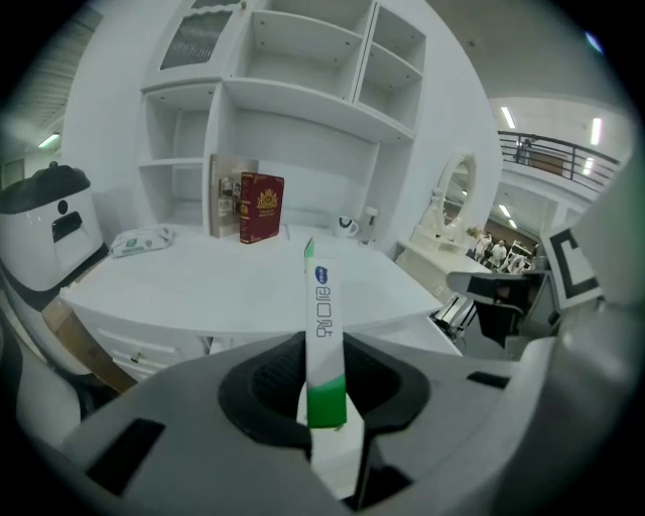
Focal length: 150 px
Quick one: depth of the red book @ (x=261, y=208)?
=> 47.1cm
what is distance of the spot at pixel (x=403, y=220) to the camera
=> 96.7cm
What's the distance to the spot at pixel (x=201, y=324) from the camera position?
=> 19.9cm
When you look at this picture and think about how far things are from the camera, which would you say is nearer, the spot at pixel (x=367, y=155) or the spot at pixel (x=263, y=194)?
=> the spot at pixel (x=263, y=194)
